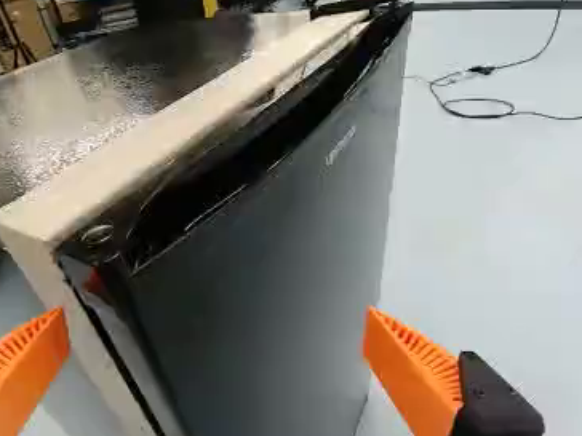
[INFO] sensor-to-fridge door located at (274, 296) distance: 0.280 m
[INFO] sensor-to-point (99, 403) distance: 0.280 m
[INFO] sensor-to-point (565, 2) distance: 3.719 m
